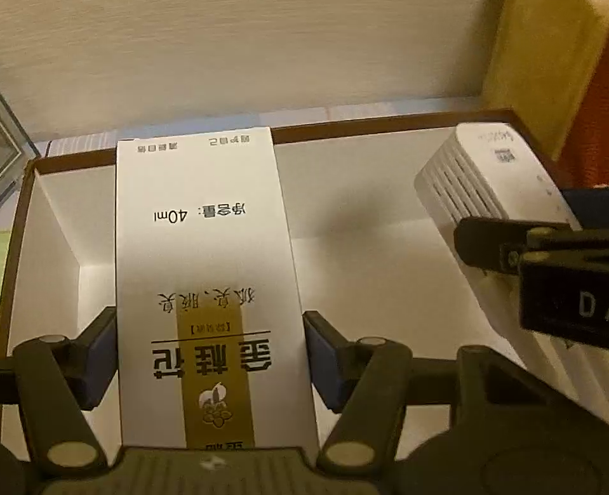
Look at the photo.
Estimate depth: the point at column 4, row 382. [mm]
79 mm

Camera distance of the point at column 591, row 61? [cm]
25.2 cm

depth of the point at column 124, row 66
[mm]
388 mm

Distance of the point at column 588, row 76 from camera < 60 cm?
yes

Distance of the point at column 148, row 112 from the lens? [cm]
43.7 cm

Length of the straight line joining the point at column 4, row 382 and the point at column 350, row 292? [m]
0.286 m

